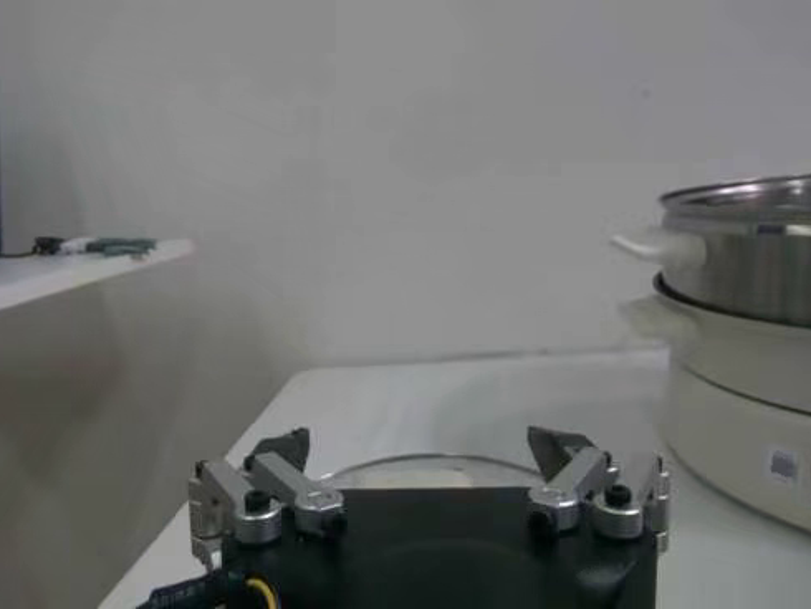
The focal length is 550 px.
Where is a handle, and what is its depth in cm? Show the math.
Location: (672, 249)
Endpoints: (613, 237), (706, 255)
Size in the image = sqrt((706 - 613)^2 + (255 - 237)^2) = 95 px
Real size ≈ 7.0 cm
Distance = focal length * real size / size in the image = 550 * 7.0 / 95 = 40.5 cm
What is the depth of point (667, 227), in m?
0.410
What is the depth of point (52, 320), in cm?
85.2
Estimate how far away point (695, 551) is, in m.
0.356
